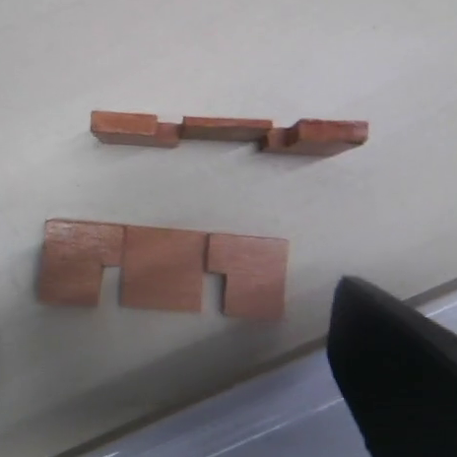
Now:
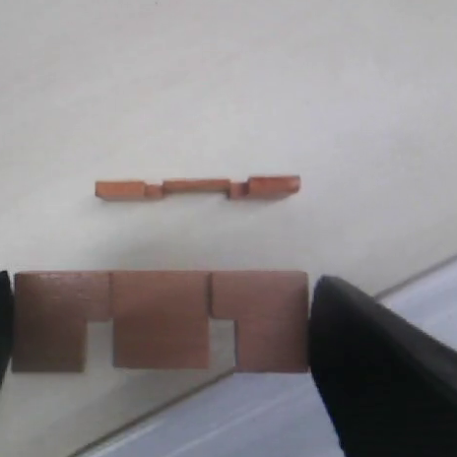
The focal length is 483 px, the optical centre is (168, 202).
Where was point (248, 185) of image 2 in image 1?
[297, 131]
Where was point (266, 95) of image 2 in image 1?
[321, 16]
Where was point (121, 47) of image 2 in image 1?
out of view
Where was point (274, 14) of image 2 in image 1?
out of view
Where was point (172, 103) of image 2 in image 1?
[196, 19]
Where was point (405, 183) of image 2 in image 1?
out of view
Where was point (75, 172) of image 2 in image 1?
[61, 102]
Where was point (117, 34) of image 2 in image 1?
out of view
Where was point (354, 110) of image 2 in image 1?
[435, 46]
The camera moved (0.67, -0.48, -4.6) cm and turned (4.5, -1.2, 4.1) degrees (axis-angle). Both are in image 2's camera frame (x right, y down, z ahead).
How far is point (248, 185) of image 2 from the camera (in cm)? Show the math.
Same point in image 1: (297, 131)
Lens distortion: small
Without the rotation = (297, 131) rotated by (-4.5, 1.2, -4.1) degrees = (303, 160)
Disparity in x = 303 - 248 = 55 px
Pixels from centre = 303 - 168 = 135 px
Depth = (focal length * move right - pixels from centre * move ahead) / disparity = (483 * 0.67 - 135 * (-4.6)) / 55 = (323.61 - (-621)) / 55 = 944.61 / 55 = 17.2 cm
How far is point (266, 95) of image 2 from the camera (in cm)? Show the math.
Same point in image 1: (321, 16)
Lens distortion: small
Without the rotation = (321, 16) rotated by (-4.5, 1.2, -4.1) degrees = (316, 47)
Disparity in x = 316 - 266 = 50 px
Pixels from centre = 316 - 168 = 148 px
Depth = (focal length * move right - pixels from centre * move ahead) / disparity = (483 * 0.67 - 148 * (-4.6)) / 50 = (323.61 - (-680.8)) / 50 = 1004.41 / 50 = 20.1 cm
